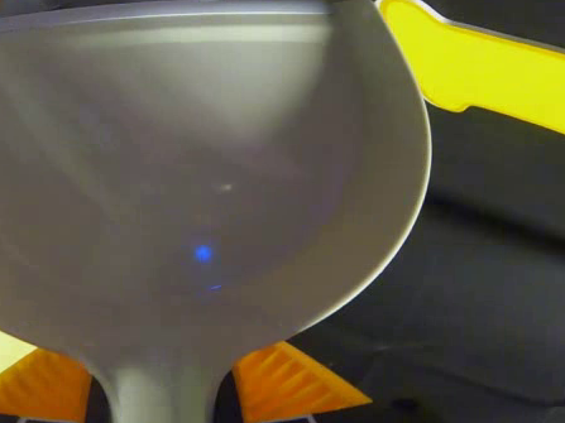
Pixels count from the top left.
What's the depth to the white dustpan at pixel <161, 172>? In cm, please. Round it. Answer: Depth: 16 cm.
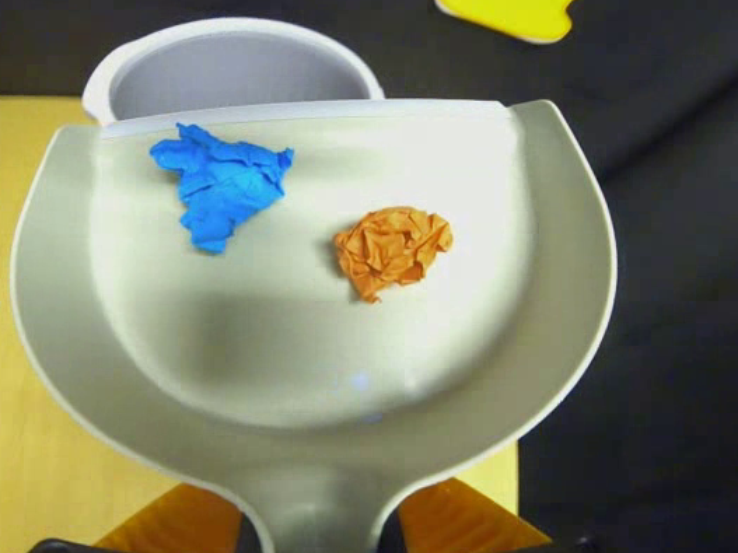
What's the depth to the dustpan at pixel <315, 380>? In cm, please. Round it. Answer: Depth: 16 cm.
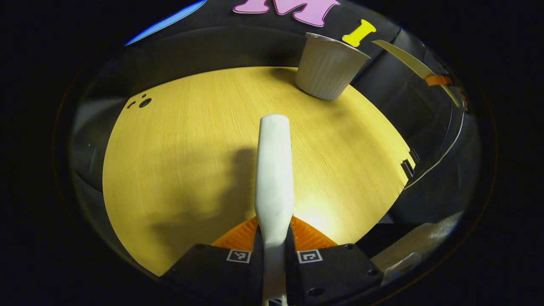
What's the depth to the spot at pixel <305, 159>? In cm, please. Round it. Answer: Depth: 26 cm.
